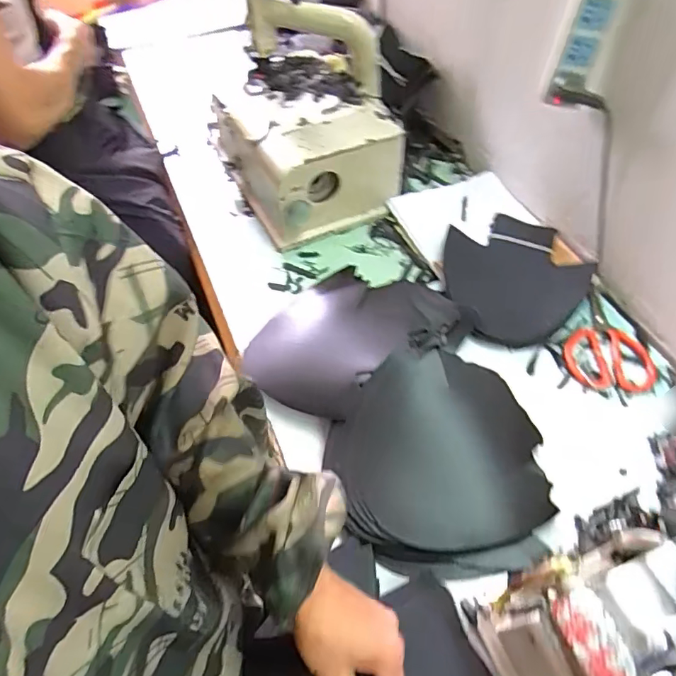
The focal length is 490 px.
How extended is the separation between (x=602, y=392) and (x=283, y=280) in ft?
1.565

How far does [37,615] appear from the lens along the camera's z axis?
0.229 meters

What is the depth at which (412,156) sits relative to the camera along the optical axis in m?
0.943

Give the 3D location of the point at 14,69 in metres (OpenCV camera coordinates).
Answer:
(-0.438, -0.364, 0.665)

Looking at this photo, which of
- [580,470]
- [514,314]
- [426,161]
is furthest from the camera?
[426,161]

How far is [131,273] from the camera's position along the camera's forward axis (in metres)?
0.306

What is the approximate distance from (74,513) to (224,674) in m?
0.223

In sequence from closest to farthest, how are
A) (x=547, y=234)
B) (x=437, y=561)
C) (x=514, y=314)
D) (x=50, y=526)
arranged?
(x=50, y=526) → (x=437, y=561) → (x=514, y=314) → (x=547, y=234)

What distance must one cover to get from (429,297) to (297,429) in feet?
0.888

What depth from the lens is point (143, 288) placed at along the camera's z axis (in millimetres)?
311

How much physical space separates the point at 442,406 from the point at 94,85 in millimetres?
857

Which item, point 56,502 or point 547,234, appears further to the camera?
point 547,234

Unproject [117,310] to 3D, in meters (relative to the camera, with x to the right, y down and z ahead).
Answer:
(-0.137, -0.017, 0.304)

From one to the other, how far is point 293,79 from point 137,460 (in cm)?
74.5

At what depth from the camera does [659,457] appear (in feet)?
1.901

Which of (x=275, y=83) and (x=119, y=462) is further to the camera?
(x=275, y=83)

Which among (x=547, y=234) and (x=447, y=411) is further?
(x=547, y=234)

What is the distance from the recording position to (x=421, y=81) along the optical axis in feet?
3.015

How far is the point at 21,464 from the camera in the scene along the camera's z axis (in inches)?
8.69

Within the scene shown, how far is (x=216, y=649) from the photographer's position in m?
0.379

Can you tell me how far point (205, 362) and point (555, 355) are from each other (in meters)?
0.485

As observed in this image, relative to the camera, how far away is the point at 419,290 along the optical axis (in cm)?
72.3

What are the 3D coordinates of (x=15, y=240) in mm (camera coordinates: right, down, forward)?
(-150, -45, 228)
